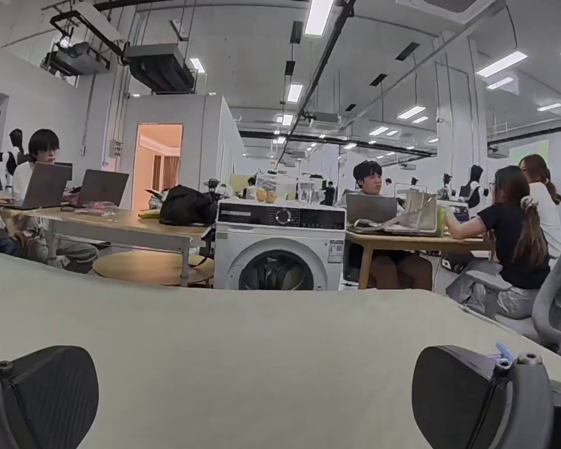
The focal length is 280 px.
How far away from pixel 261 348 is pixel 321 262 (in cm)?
77.0

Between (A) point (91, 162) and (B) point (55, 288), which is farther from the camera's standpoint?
(A) point (91, 162)

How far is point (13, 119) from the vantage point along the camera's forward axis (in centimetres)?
306.1

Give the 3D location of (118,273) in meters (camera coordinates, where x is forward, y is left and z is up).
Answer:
(1.317, 0.851, -0.269)

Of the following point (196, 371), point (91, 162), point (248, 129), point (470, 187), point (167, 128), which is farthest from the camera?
point (248, 129)

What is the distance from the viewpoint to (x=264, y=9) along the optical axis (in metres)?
5.07

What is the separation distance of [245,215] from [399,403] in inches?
38.85

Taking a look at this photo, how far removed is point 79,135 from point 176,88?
2.44 meters

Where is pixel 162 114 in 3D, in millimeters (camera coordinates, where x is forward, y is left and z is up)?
(5723, 2661, 2520)

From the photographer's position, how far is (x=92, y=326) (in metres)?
0.51

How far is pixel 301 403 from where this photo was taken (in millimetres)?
382

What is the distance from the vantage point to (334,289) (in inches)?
51.49

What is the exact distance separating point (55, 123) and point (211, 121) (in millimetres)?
3423

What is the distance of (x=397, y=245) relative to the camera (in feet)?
4.11

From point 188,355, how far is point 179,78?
590.1cm

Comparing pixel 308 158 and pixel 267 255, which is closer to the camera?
pixel 267 255

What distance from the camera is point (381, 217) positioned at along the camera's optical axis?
1.56 metres

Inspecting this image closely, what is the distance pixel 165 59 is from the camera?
433.7cm

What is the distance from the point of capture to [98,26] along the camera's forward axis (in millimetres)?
3023

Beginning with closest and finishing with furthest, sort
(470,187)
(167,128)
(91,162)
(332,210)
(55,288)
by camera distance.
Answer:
(55,288), (332,210), (470,187), (91,162), (167,128)

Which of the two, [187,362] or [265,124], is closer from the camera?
[187,362]

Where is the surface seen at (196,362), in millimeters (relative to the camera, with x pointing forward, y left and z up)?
(466, 151, -257)

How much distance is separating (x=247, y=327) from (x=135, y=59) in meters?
5.55
